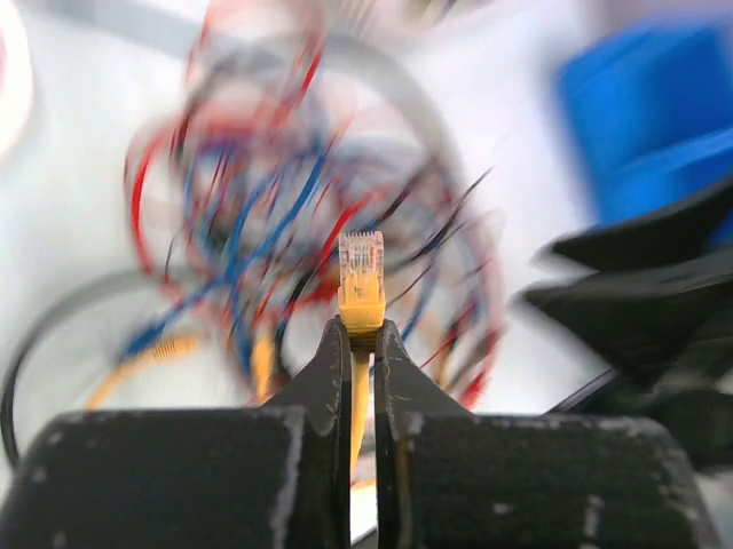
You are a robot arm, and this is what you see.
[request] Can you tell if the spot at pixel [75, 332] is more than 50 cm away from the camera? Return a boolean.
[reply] False
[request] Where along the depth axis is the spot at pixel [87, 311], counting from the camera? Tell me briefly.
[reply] Somewhere near 31.8 cm.
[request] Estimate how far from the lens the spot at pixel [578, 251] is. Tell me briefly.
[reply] About 28.2 cm from the camera.
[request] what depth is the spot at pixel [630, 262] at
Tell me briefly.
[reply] Close to 26.8 cm.
